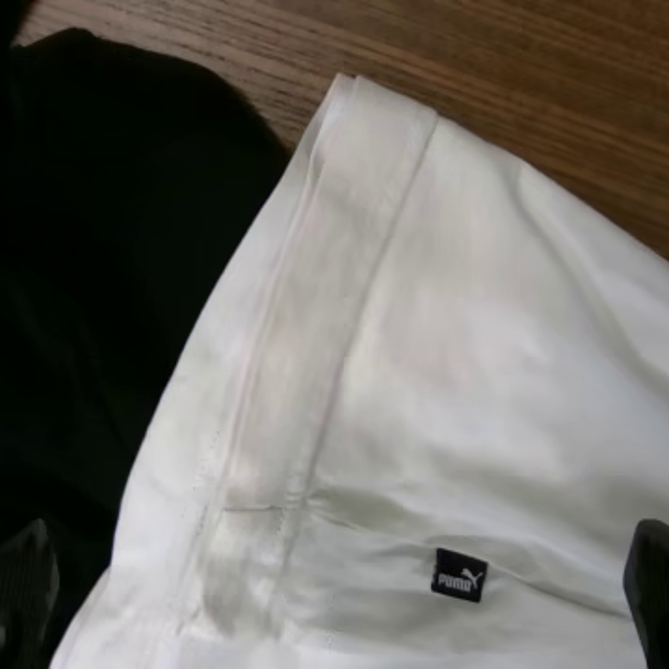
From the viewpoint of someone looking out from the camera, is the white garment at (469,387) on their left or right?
right

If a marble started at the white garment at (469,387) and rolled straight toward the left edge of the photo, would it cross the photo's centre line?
yes

